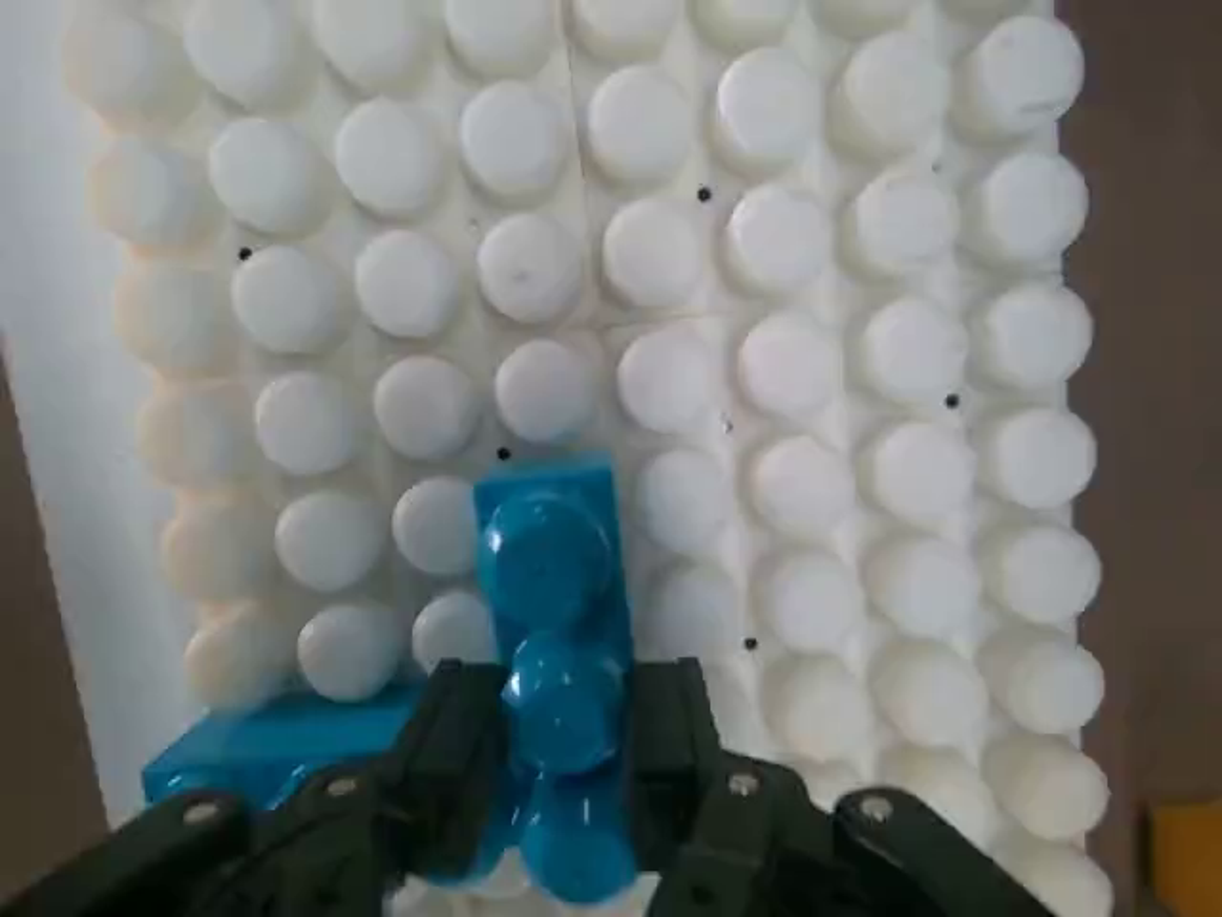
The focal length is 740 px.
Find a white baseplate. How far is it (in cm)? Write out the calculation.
Position in the image: (736, 247)
Edges: (146, 458), (1093, 458)
Size in pixels = 1093 - 146 = 947 px
Real size: about 24.5 cm
Distance from the camera = focal length * real size / size in pixels = 740 * 24.5 / 947 = 19.1 cm
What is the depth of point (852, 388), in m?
0.196
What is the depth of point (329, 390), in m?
0.190
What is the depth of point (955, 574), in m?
0.194
